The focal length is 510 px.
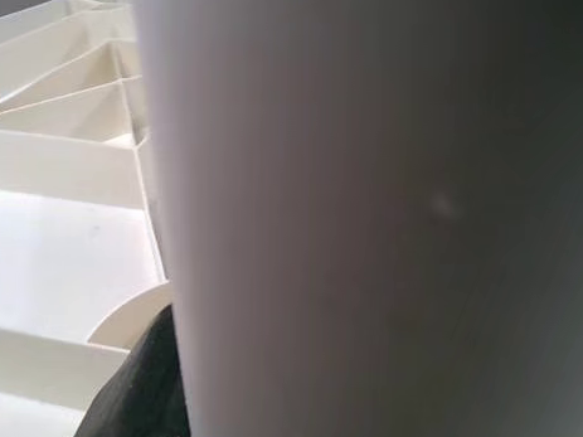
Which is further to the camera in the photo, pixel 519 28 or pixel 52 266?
pixel 52 266

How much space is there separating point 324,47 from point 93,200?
22.7 cm

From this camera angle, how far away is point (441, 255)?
0.041 m

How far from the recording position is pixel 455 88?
0.036 metres

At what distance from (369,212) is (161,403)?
0.038 meters

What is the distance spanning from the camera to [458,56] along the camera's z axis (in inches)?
1.37

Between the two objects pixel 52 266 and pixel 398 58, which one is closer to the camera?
pixel 398 58

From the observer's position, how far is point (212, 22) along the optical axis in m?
0.037

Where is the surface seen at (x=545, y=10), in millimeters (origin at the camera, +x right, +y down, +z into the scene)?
(16, -13, 33)

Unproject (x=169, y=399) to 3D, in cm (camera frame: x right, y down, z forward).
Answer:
(-1.5, 2.2, 6.2)

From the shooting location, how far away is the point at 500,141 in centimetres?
3.7

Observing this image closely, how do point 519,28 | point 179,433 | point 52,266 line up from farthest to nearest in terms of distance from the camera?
1. point 52,266
2. point 179,433
3. point 519,28

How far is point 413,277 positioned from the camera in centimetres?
4.2

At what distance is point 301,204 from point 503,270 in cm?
1.7

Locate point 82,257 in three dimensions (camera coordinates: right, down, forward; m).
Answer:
(-0.087, 0.016, 0.210)

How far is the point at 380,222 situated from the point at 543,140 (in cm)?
1.3

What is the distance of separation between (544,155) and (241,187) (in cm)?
2.3

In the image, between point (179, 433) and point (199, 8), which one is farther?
point (179, 433)

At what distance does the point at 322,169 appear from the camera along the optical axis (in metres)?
0.040

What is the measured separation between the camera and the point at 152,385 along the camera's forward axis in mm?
63

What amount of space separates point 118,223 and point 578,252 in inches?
8.27

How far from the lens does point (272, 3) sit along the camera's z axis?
1.39 inches

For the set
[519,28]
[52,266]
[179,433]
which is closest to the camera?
[519,28]
